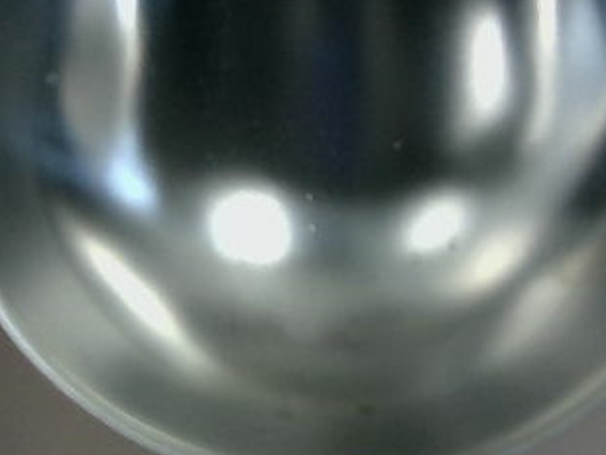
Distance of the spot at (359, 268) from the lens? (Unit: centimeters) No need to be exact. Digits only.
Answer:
12
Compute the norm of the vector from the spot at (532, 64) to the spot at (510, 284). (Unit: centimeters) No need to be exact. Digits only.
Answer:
4
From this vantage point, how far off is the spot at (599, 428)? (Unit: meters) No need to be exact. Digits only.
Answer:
0.53
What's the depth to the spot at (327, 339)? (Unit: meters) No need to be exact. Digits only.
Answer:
0.11
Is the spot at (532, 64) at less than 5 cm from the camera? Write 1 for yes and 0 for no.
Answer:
0
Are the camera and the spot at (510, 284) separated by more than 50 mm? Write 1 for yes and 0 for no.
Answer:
1
